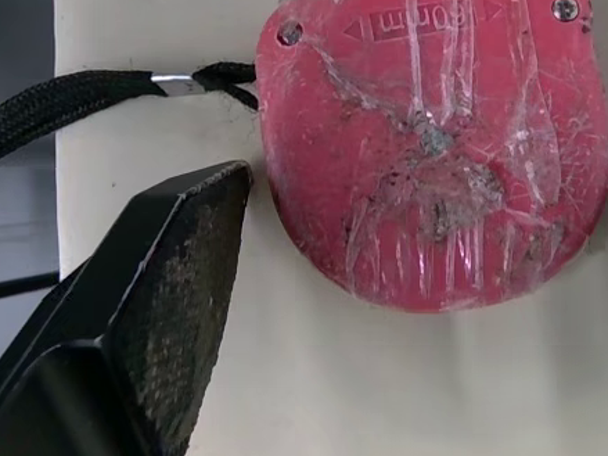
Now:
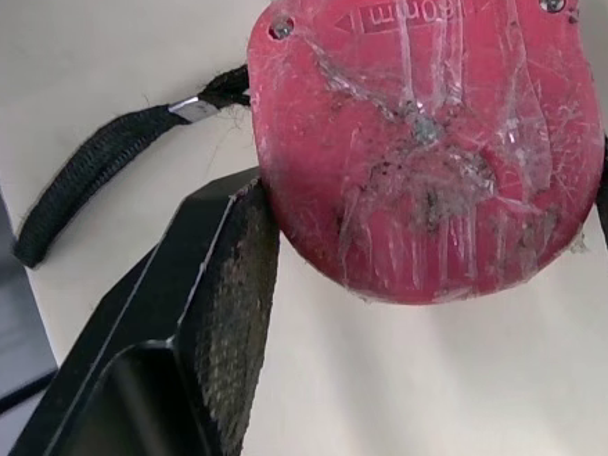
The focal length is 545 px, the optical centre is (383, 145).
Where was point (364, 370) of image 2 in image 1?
[418, 390]
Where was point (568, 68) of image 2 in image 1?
moved
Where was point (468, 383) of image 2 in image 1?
[539, 452]
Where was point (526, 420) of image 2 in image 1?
out of view
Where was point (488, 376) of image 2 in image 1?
[566, 452]
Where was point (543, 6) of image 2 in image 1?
moved
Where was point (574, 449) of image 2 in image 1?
out of view
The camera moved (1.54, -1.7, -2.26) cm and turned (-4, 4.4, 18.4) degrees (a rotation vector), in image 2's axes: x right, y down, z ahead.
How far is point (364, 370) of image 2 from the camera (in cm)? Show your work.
Same point in image 1: (418, 390)
Lens distortion: small
Without the rotation = (418, 390) rotated by (4, -4.4, -18.4) degrees = (443, 329)
Disparity in x = 443 - 364 = 79 px
Pixels from centre = 443 - 383 = 60 px
Depth = (focal length × move right - pixels from centre × move ahead) / disparity = (545 × 1.54 - 60 × (-2.26)) / 79 = (839.3 - (-135.6)) / 79 = 974.9 / 79 = 12.3 cm
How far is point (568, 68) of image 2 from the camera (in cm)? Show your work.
Same point in image 1: it moved, so can't triangulate
Estimated depth ≈ 9.1 cm
